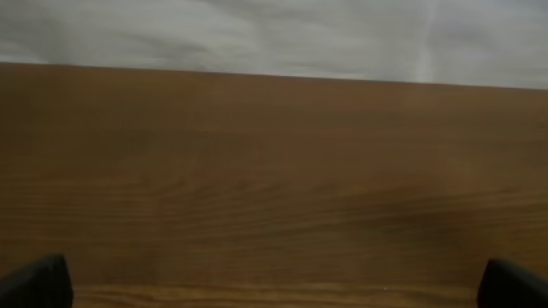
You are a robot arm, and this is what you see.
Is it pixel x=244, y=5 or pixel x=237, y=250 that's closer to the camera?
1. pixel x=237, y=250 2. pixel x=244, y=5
1
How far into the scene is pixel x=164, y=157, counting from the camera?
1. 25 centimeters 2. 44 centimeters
2
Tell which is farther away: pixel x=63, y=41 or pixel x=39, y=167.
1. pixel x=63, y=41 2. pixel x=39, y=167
1
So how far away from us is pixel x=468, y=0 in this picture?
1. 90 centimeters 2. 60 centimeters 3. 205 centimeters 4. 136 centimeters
2
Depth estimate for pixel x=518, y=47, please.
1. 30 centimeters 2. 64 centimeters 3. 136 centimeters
2
